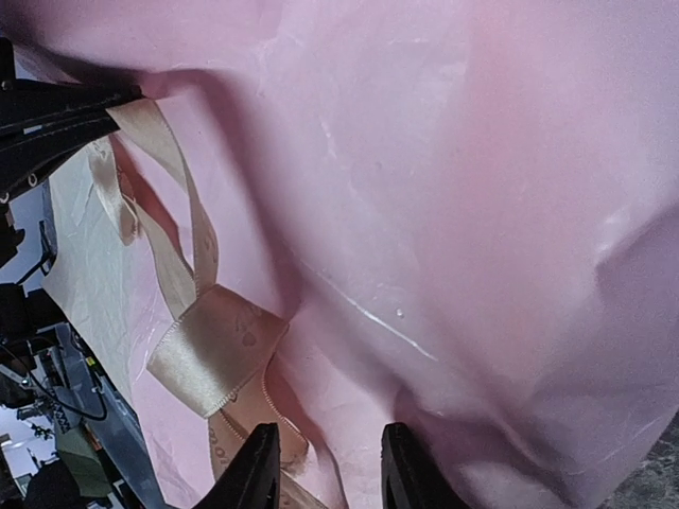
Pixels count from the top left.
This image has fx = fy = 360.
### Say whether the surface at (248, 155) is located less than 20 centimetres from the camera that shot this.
yes

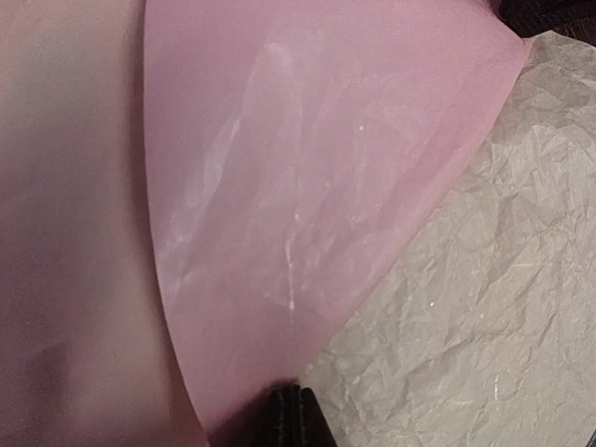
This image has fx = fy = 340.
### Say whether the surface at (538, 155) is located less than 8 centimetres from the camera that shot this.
no

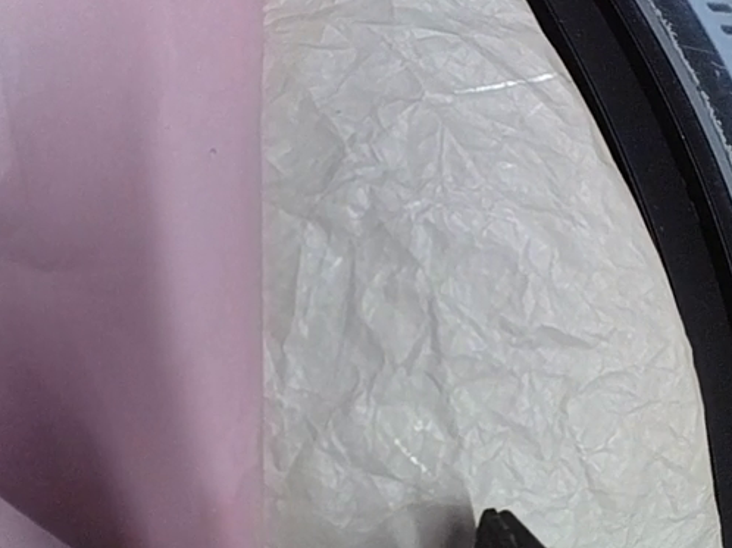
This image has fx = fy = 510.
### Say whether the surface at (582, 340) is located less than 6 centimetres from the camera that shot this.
no

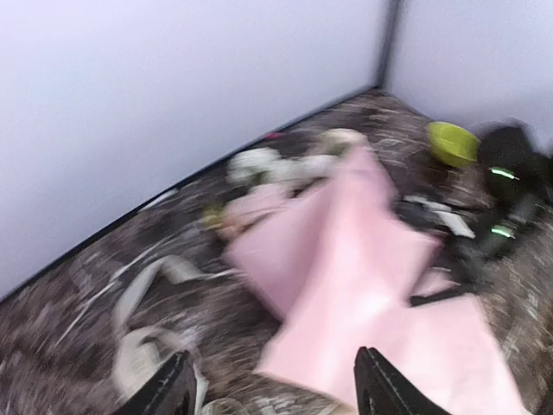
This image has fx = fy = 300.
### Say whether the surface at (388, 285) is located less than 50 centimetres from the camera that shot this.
yes

